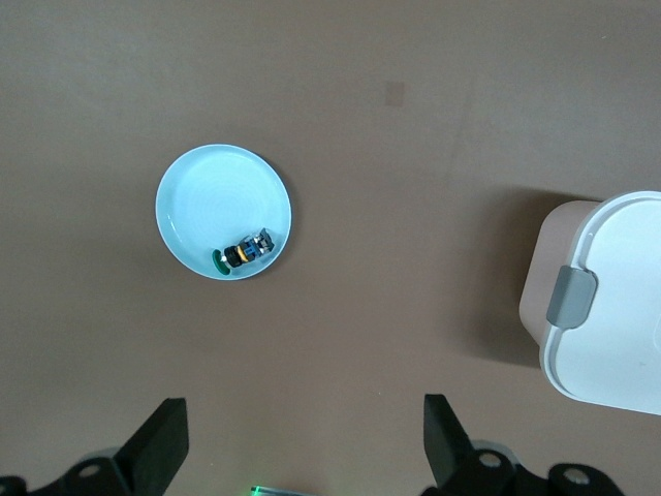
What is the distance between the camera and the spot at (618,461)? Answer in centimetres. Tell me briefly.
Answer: The spot at (618,461) is at a depth of 62.7 centimetres.
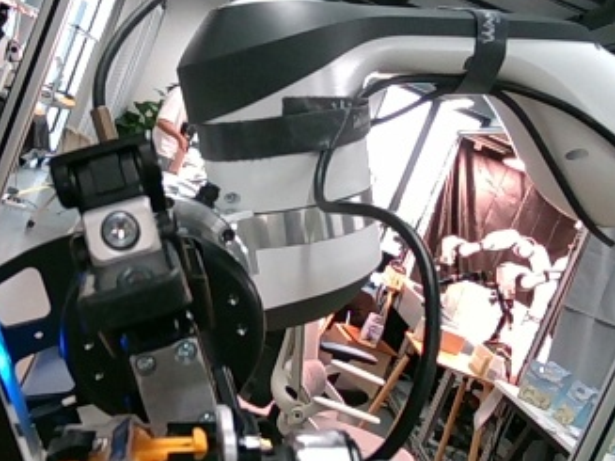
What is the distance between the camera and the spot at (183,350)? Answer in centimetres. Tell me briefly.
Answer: The spot at (183,350) is at a depth of 25.1 centimetres.
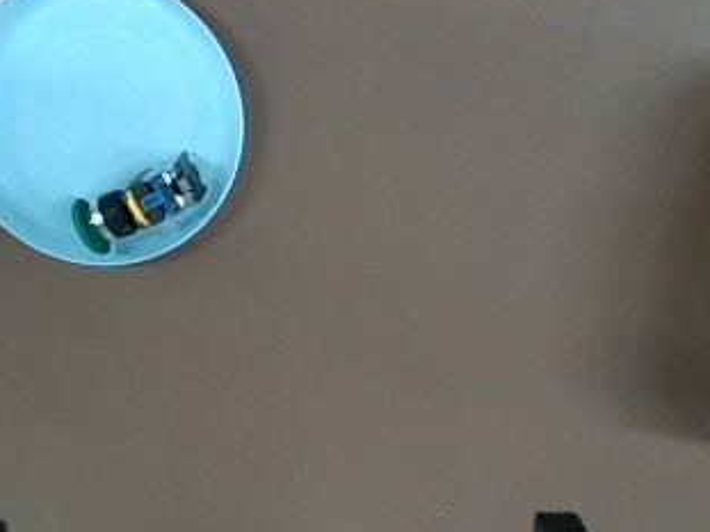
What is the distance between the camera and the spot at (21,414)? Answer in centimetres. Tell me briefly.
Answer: The spot at (21,414) is at a depth of 61.6 centimetres.
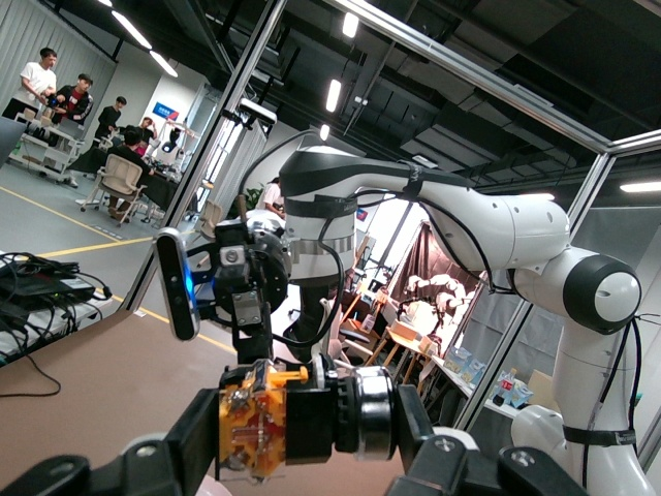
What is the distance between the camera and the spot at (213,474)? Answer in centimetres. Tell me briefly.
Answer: The spot at (213,474) is at a depth of 74.6 centimetres.
